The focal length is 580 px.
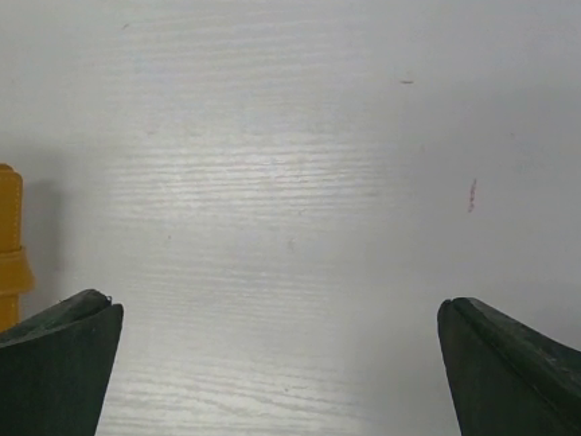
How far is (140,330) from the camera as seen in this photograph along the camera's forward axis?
0.312 m

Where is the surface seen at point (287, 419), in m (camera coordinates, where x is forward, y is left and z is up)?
(0.299, 0.002, -0.105)

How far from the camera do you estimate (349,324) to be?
0.297 m

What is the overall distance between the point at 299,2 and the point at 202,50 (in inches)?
2.26

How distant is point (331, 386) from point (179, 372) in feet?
0.267

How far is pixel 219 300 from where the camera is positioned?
0.307 metres

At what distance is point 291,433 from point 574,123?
21.2cm

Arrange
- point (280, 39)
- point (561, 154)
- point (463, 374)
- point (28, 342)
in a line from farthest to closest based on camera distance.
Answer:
point (280, 39), point (561, 154), point (463, 374), point (28, 342)

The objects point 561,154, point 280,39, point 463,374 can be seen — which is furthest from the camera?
point 280,39

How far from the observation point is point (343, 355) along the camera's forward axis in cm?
29.6

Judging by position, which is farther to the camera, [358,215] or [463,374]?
[358,215]

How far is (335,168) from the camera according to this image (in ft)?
0.992

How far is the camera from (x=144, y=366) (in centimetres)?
31.1

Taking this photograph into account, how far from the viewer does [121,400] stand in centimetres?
31.1

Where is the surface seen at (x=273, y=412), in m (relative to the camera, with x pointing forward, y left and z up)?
(0.300, 0.009, -0.102)

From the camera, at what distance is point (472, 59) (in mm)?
296

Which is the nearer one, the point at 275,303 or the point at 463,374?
the point at 463,374

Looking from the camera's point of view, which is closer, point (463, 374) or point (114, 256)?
point (463, 374)

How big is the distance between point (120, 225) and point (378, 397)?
0.165 metres

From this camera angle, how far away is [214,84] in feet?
1.028

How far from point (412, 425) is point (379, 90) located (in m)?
0.171

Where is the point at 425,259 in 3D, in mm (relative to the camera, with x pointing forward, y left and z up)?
(293, -68, -21)

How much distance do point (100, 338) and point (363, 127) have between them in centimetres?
19.9
